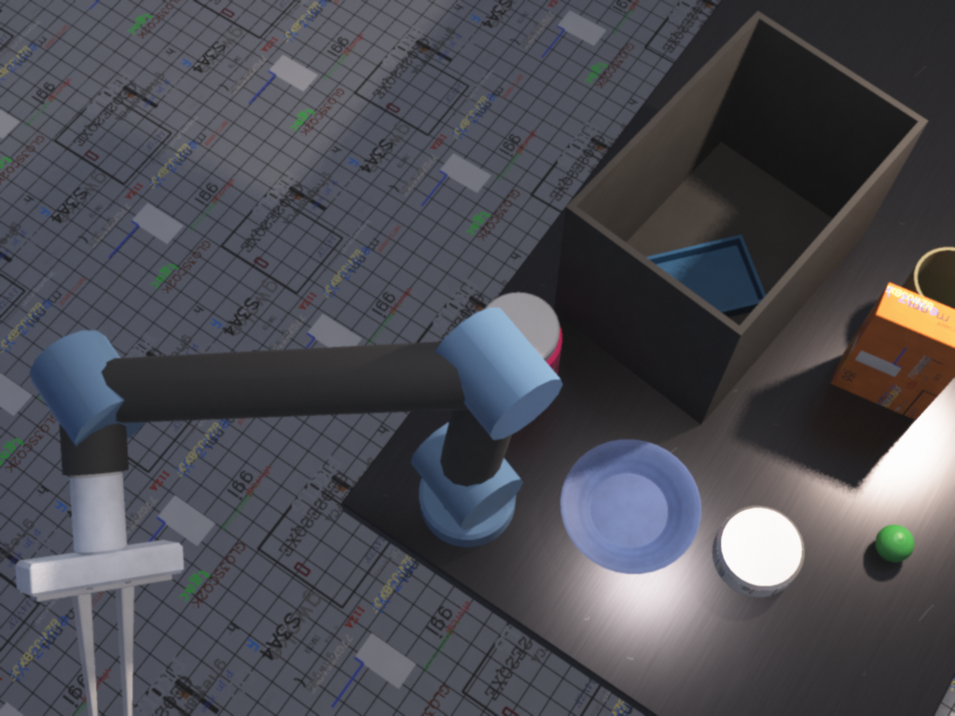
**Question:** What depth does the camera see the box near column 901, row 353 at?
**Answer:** 1.20 meters

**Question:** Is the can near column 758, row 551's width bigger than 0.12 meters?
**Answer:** no

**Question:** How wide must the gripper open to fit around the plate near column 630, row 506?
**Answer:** 0.14 meters

